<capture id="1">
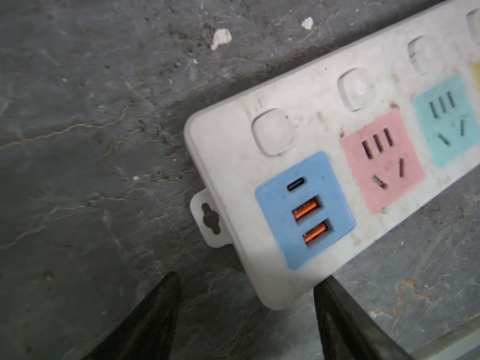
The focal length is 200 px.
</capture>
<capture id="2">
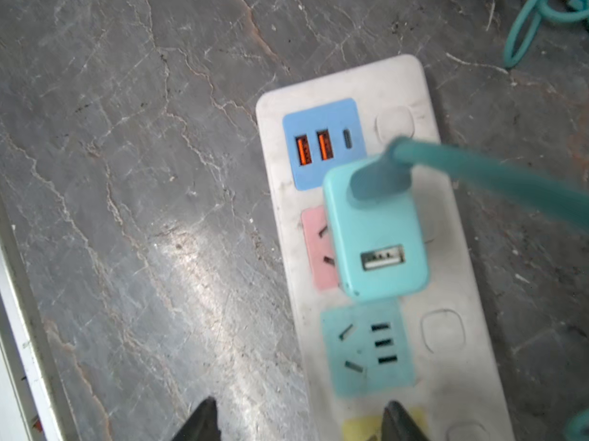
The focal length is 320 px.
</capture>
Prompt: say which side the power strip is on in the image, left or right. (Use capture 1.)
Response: Right.

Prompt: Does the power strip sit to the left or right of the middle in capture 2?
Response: Right.

